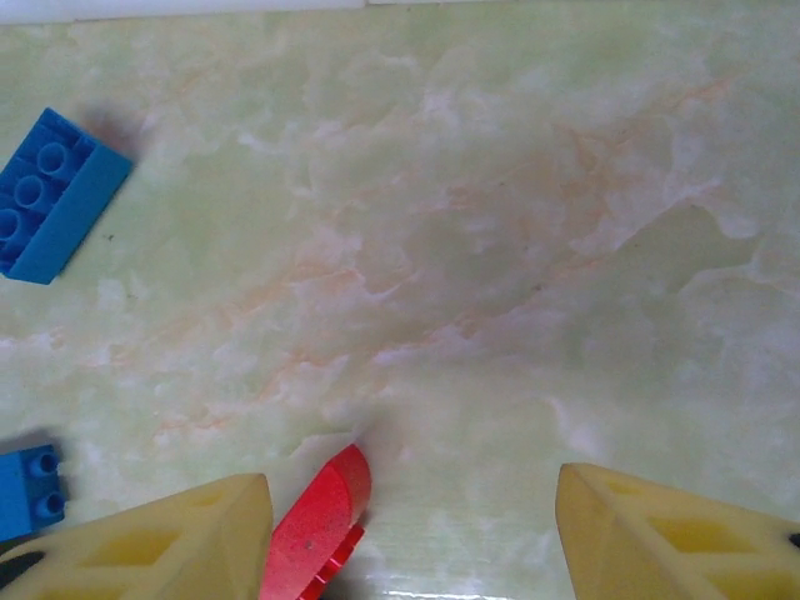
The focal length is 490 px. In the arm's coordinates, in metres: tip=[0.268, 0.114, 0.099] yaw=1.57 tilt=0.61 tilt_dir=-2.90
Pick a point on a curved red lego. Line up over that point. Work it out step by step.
Curved red lego: pixel (319, 523)
Going straight down, the gripper lands at: (452, 435)
Error right in the picture: about -0.040 m
Error up in the picture: about -0.023 m
Picture right, in the arm's axes = (cos(yaw), sin(yaw)) = (cos(1.57), sin(1.57)) = (0.001, 1.000)
Picture up, in the arm's axes = (-sin(yaw), cos(yaw)) = (-1.000, 0.001)
Move = error right * picture right + error up * picture up = -0.040 * (0.001, 1.000) + (-0.023) * (-1.000, 0.001) = (0.023, -0.040) m
Goal = tip + move = (0.268, 0.114) + (0.023, -0.040) = (0.291, 0.074) m
Length of the move = sqrt(0.023^2 + (-0.040)^2) = 0.046 m
Lined up before the move (within 0.02 m)? 0.046 >= 0.02, so no
